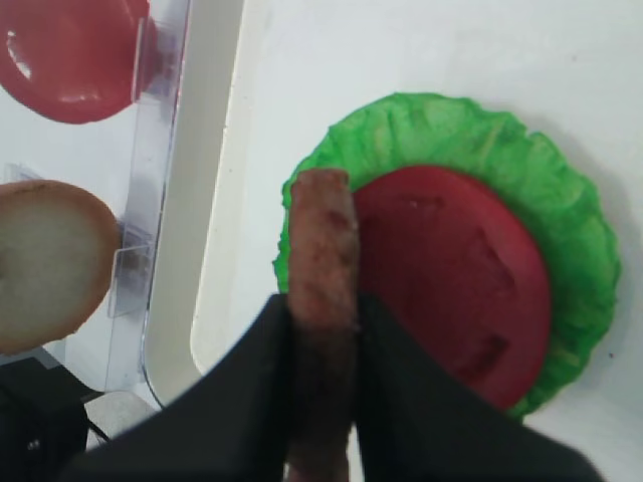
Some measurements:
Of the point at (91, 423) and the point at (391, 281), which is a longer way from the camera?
The point at (91, 423).

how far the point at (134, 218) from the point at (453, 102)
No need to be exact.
Approximately 21 cm.

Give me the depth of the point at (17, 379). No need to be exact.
Approximately 39 cm.

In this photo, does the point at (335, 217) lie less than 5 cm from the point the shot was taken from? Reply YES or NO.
NO.

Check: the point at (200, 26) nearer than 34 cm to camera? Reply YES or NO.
YES.

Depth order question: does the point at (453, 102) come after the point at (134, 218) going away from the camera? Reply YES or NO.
NO.

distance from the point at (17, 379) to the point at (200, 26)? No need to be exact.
Approximately 33 cm.

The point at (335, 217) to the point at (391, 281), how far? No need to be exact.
Approximately 6 cm.

